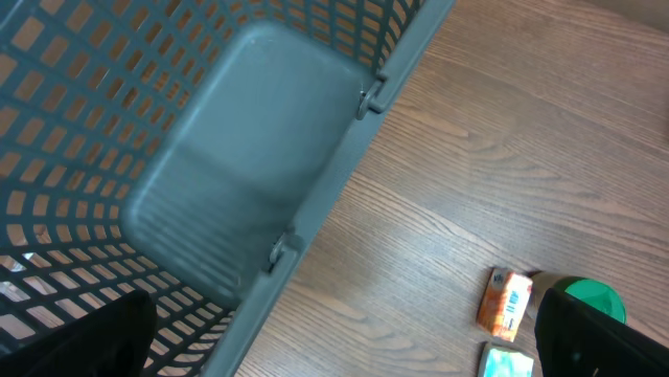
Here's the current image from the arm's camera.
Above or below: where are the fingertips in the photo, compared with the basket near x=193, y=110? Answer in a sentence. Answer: In the photo, the fingertips are below the basket near x=193, y=110.
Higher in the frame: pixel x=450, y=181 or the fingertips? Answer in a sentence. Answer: Pixel x=450, y=181 is higher in the frame.
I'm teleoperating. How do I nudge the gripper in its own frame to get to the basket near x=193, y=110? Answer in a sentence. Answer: Go 195mm left, 35mm down and 393mm forward.
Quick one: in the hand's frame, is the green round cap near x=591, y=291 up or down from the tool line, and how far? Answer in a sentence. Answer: Go 176mm down.
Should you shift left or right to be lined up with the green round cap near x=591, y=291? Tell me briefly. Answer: Confirmed: right.
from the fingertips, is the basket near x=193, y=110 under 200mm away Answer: No.
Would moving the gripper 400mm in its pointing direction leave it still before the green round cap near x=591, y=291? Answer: No.
